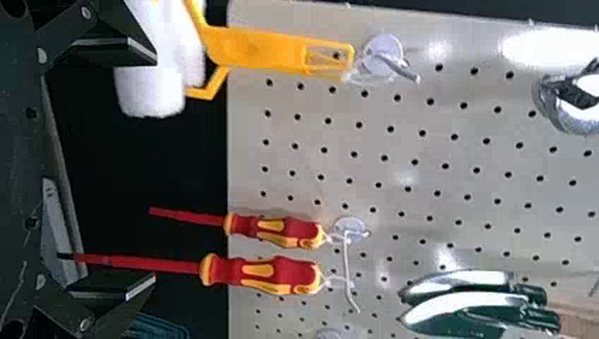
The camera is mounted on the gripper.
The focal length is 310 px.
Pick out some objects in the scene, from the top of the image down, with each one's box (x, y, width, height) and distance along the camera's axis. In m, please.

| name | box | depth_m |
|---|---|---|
| white pegboard | [227, 0, 372, 339] | 0.292 |
| yellow paint roller | [185, 0, 170, 100] | 0.191 |
| white hook | [345, 34, 76, 51] | 0.218 |
| red yellow screwdriver | [148, 208, 178, 42] | 0.301 |
| white hook | [325, 216, 47, 98] | 0.327 |
| red yellow screwdriver | [58, 253, 266, 42] | 0.249 |

